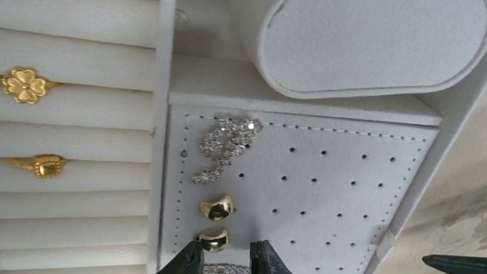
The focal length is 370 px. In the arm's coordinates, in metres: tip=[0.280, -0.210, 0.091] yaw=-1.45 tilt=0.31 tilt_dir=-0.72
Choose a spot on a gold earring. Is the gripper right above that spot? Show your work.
Gold earring: at (217, 209)
Where the gripper would land: (230, 244)
Offset right in the picture ≈ -0.005 m
Offset up in the picture ≈ 0.021 m
Picture right, in the arm's axes = (cos(yaw), sin(yaw)) = (cos(-1.45), sin(-1.45)) = (0.121, -0.993)
Picture up, in the arm's axes = (-sin(yaw), cos(yaw)) = (0.993, 0.121)
Move = offset right × picture right + offset up × picture up = -0.005 × (0.121, -0.993) + 0.021 × (0.993, 0.121) = (0.020, 0.008) m
Goal = tip + move = (0.280, -0.210) + (0.020, 0.008) = (0.300, -0.202) m
Length of the move = √(0.020² + 0.008²) = 0.022 m
Lined up (within 0.02 m)? 0.022 ≥ 0.02, so no
